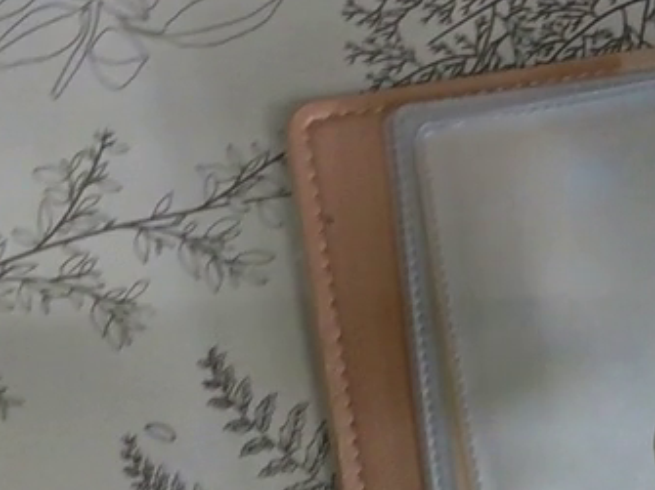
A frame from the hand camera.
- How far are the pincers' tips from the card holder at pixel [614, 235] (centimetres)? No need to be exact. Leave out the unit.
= 7
